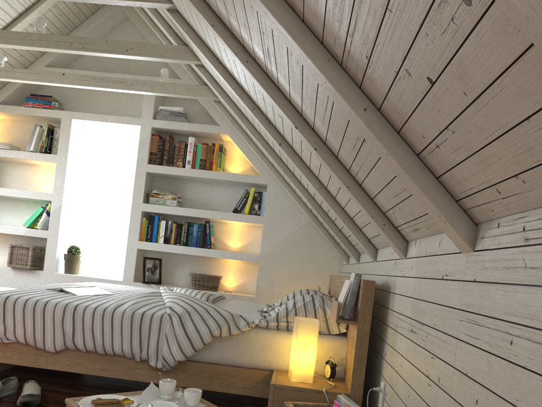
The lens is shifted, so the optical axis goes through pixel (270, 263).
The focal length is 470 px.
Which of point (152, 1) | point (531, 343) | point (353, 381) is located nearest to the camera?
point (531, 343)

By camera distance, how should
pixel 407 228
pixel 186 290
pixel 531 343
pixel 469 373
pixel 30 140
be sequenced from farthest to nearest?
pixel 30 140 → pixel 186 290 → pixel 407 228 → pixel 469 373 → pixel 531 343

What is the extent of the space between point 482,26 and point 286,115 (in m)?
1.09

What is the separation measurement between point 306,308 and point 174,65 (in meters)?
2.78

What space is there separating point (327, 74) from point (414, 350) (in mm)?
776

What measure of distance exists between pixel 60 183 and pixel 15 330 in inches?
89.4

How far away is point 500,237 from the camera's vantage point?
2.71 feet

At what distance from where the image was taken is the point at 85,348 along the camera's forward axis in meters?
2.04

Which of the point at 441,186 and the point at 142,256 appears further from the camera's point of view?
the point at 142,256

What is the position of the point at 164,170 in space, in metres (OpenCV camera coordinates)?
(-0.90, -0.79, 3.93)

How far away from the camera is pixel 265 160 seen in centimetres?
339

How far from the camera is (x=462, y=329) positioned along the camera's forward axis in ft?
3.15

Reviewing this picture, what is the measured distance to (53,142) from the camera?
401 cm

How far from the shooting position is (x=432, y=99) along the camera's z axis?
0.74m

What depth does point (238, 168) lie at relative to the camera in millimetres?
4096

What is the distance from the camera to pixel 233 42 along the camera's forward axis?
1590 millimetres

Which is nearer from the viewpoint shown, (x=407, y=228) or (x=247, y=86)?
(x=407, y=228)

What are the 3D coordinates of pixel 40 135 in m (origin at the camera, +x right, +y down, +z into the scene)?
(-1.99, -1.11, 4.02)

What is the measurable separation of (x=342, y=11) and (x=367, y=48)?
0.24 ft

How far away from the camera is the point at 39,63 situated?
4007mm

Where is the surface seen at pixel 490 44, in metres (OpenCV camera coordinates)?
(0.25, -0.25, 0.54)

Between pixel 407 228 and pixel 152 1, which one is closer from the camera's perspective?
pixel 407 228

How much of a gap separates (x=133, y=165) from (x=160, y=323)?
2.70 meters
